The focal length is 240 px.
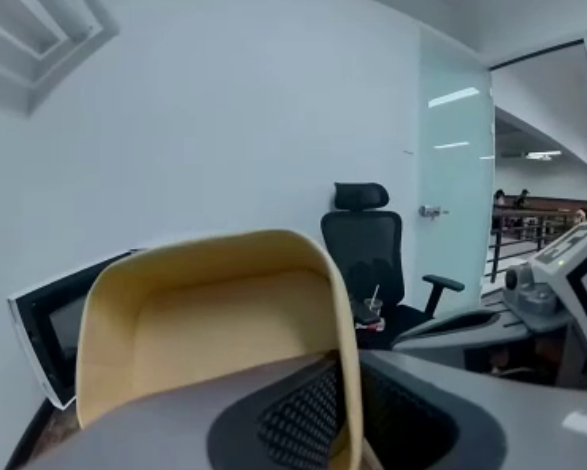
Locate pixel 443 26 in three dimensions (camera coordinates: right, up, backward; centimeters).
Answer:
(115.6, 182.2, -137.9)

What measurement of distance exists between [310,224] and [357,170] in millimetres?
439

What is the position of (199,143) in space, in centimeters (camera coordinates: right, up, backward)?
(-48.5, 45.1, -117.6)

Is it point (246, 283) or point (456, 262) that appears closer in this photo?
point (246, 283)

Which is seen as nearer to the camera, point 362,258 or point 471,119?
point 362,258

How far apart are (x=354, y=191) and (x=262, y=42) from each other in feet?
3.27

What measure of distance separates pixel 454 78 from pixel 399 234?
141.1 cm

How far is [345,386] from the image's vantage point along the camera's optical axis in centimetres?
9.0

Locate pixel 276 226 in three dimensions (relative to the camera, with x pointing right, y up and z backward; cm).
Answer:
(-9.1, 4.7, -132.4)

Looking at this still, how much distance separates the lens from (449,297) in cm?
164.1

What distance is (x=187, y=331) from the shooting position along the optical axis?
15.7 centimetres

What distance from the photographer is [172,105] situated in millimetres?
1117

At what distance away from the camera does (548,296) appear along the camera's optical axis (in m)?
0.11

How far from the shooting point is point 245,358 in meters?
0.14

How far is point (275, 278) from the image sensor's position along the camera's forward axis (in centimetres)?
14.7

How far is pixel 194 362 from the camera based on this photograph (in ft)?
0.49

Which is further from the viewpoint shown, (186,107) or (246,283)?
(186,107)

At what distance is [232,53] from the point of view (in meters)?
1.13

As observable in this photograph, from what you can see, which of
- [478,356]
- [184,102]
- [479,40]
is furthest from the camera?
[479,40]

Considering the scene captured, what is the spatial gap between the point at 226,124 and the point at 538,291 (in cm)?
134.5

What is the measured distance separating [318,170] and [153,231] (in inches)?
36.34

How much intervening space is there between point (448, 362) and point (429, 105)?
6.095 feet

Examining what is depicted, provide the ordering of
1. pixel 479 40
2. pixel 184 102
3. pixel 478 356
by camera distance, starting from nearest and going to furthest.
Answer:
1. pixel 478 356
2. pixel 184 102
3. pixel 479 40
